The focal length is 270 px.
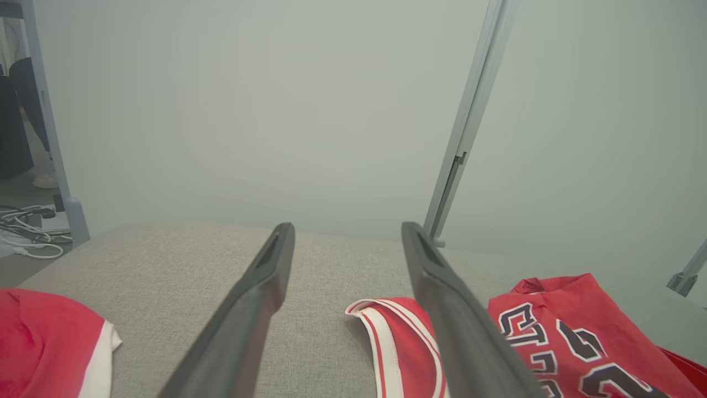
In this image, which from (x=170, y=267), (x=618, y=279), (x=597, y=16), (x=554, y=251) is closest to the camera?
(x=170, y=267)

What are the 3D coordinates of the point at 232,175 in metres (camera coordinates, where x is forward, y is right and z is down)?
(0.693, -0.302, -0.042)

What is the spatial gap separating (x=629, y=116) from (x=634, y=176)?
0.618 ft

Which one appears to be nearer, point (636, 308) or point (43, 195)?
point (636, 308)

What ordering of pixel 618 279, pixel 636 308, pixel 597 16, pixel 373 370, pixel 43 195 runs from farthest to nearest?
pixel 43 195
pixel 597 16
pixel 618 279
pixel 636 308
pixel 373 370

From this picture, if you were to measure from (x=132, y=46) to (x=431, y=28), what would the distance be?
646mm

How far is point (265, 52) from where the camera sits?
594mm

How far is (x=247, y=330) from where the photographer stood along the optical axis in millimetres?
66

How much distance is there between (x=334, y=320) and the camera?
0.935 feet

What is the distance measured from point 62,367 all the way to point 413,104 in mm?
683

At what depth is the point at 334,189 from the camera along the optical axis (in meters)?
0.726

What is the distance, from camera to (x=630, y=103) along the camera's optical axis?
2.254 ft

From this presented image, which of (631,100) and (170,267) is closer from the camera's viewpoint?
(170,267)

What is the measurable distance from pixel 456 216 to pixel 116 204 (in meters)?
0.921

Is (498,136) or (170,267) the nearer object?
(170,267)

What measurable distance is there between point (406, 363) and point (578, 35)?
0.811 meters

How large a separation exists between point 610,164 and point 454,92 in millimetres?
519

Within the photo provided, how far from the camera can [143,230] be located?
1.401 ft

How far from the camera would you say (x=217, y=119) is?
640mm

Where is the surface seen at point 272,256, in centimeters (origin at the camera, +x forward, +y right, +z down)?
(8.7, -2.5, 2.0)

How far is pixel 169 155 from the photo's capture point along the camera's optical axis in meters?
0.662

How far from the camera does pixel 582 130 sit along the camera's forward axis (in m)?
0.710

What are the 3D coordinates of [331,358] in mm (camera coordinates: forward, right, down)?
(244, -19, 149)
